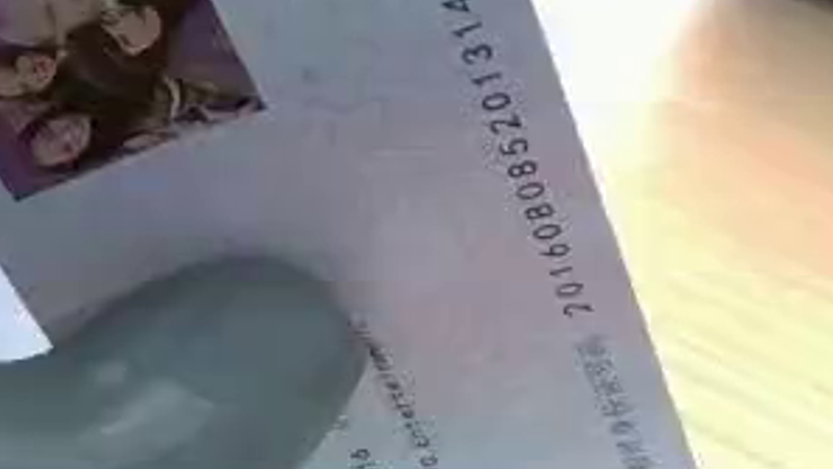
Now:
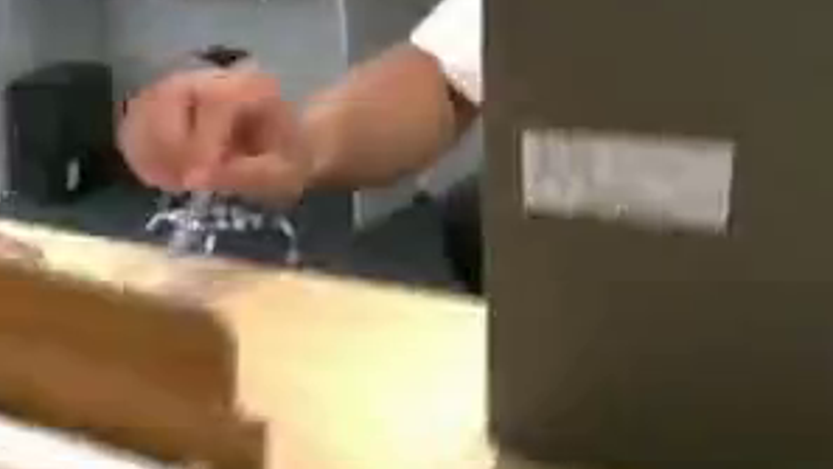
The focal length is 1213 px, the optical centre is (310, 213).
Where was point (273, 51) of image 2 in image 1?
out of view
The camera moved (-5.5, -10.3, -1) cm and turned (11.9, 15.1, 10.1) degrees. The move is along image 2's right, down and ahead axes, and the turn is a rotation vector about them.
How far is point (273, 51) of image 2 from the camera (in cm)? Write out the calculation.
Same point in image 1: out of view, so can't triangulate
Estimated depth ≈ 293.9 cm
